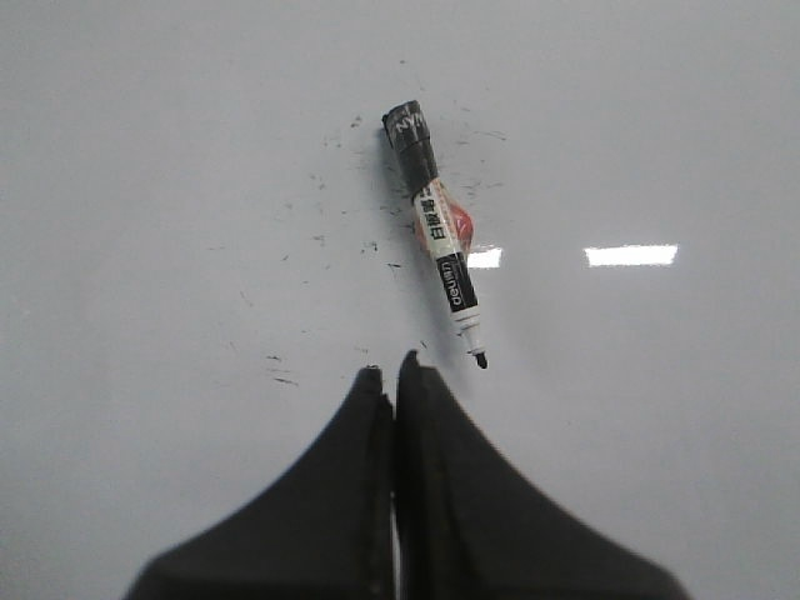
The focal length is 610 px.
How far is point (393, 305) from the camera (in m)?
0.33
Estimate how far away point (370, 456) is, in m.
0.09
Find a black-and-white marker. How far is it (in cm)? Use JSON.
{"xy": [436, 238], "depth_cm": 30.3}
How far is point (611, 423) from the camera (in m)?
0.32
